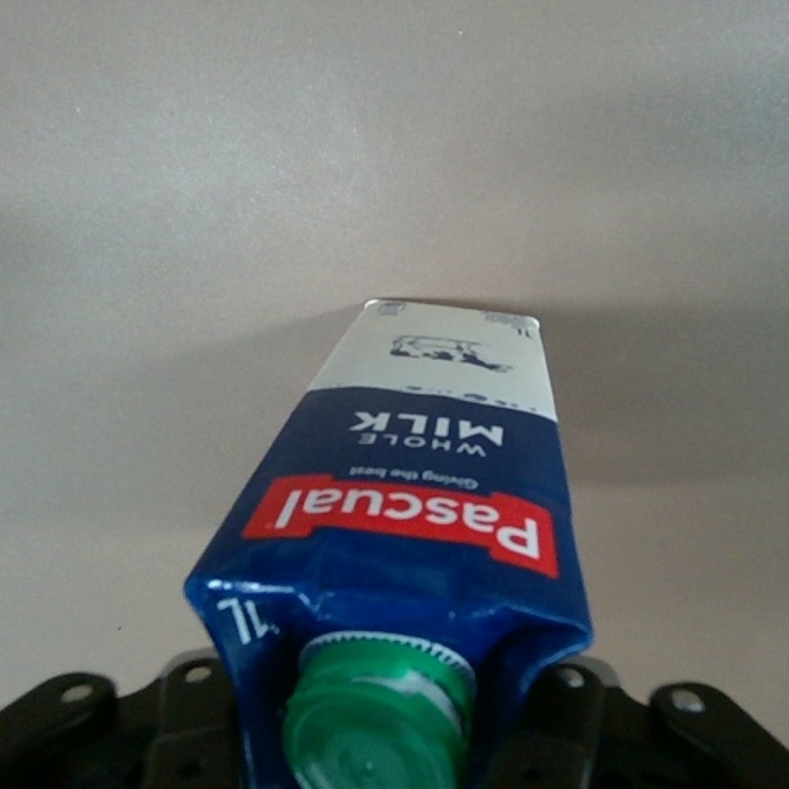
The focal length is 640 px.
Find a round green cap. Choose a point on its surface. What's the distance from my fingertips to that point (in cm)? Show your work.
Where the fingertips would meet: pixel (400, 642), depth ≈ 16.4 cm
Round green cap: pixel (378, 714), depth ≈ 9.4 cm
Ahead = object depth - fingertip depth = 9.4 - 16.4 = -7.0 cm
Right of the fingertips ≈ 0.1 cm
Down from the fingertips ≈ -1.6 cm
Total distance = √(ahead² + right² + down²) = √((-7.0)² + 0.1² + (-1.6)²) = 7.2 cm
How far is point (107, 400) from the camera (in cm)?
29.8
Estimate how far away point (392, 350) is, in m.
0.190
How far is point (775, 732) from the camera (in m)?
0.339
